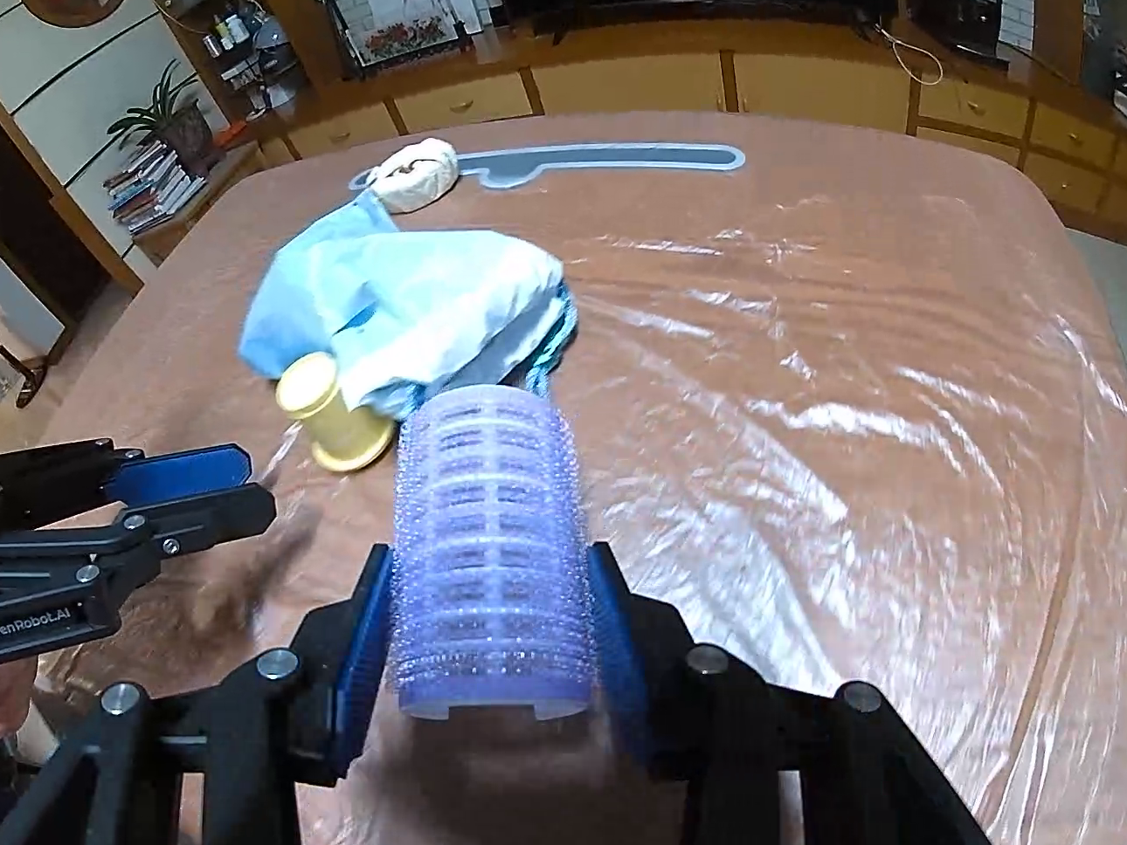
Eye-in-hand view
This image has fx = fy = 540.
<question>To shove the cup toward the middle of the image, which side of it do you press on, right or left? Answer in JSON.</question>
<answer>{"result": "left"}</answer>
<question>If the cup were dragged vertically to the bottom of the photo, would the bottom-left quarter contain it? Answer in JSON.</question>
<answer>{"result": "yes"}</answer>
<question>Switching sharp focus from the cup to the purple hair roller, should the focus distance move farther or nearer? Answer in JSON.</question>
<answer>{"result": "nearer"}</answer>
